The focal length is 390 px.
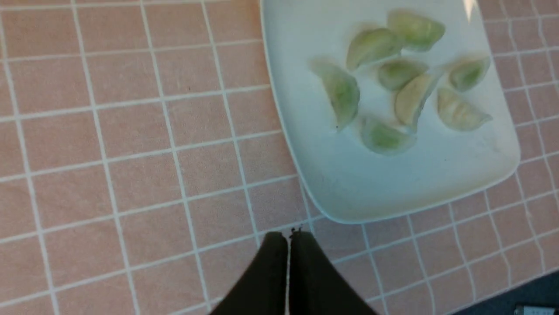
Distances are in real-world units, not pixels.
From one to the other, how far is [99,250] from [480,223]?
342mm

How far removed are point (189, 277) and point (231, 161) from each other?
0.092 metres

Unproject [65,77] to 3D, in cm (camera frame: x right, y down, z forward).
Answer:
(-15.2, -6.0, 27.9)

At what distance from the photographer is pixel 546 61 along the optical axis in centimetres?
45.5

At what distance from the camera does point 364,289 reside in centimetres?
33.5

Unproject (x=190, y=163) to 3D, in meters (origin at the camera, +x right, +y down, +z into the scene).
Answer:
(-0.069, 0.001, 0.300)

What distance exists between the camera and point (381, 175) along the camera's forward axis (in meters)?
0.349

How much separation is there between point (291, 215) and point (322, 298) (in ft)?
0.797

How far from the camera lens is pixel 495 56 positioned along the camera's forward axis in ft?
1.400

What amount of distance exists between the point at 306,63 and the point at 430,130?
0.137 m

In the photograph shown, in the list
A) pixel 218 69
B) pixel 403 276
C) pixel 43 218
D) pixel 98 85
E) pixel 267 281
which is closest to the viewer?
pixel 267 281

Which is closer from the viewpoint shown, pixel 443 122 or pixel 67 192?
pixel 67 192

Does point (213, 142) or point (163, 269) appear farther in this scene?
point (213, 142)

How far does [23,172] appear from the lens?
0.861ft

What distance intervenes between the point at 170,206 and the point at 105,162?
2.14 inches

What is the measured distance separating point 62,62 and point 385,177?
27.1 centimetres

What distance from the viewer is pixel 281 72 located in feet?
1.075

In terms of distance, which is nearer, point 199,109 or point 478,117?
point 199,109

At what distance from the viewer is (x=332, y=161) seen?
13.11 inches

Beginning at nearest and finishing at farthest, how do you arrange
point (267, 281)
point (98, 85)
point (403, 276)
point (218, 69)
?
point (267, 281), point (98, 85), point (218, 69), point (403, 276)

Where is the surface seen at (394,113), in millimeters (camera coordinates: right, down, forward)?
(101, -44, 352)

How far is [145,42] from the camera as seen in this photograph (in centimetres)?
30.3

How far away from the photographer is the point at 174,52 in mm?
309
